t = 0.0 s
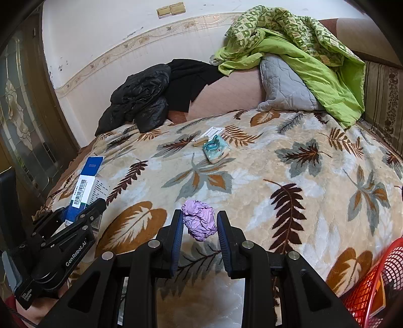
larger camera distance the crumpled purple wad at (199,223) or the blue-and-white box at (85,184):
The blue-and-white box.
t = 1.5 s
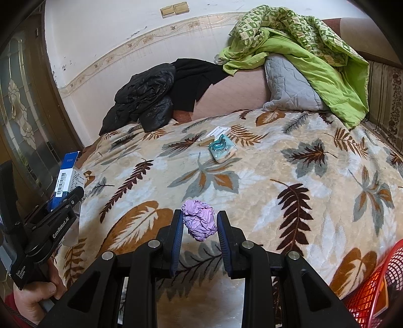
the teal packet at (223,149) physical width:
58 millimetres.
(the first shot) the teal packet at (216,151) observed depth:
355 millimetres.
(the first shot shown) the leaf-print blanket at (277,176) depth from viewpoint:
276 millimetres.
